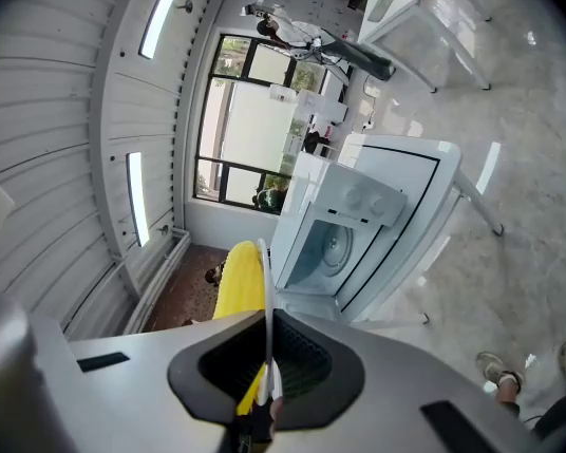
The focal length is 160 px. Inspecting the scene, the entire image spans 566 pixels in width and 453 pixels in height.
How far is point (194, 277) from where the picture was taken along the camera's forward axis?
9.650 feet

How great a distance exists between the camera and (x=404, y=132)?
3.918 feet

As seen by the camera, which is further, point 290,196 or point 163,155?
point 163,155

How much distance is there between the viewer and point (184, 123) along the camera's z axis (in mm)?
2364

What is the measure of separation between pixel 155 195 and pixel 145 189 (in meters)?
0.35

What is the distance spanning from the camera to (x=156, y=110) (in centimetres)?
168.6

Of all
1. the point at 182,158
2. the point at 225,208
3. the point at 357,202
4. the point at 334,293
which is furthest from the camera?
the point at 225,208

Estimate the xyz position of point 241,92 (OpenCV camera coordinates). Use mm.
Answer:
(-777, -2627, 2554)

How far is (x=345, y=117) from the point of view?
7.652 feet

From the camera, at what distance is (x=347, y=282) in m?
0.53

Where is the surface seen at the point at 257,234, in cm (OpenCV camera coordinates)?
(-61.7, 20.0, 376.7)

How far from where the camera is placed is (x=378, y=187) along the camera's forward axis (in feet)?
1.08

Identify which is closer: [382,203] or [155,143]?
[382,203]

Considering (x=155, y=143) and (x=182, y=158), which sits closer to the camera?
(x=155, y=143)

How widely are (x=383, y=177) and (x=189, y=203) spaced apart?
3655 millimetres

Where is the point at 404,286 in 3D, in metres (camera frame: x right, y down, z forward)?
(0.915, 0.436, 0.989)

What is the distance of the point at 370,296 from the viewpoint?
43.8 cm

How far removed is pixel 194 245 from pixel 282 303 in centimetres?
393.5

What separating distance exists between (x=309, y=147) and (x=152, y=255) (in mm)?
3474

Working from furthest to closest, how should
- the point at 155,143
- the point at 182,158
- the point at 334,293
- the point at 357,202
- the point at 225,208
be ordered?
the point at 225,208
the point at 182,158
the point at 155,143
the point at 334,293
the point at 357,202

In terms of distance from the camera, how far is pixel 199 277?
297.1cm

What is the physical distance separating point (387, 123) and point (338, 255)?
178.6cm

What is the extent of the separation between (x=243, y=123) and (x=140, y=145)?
1.93 m
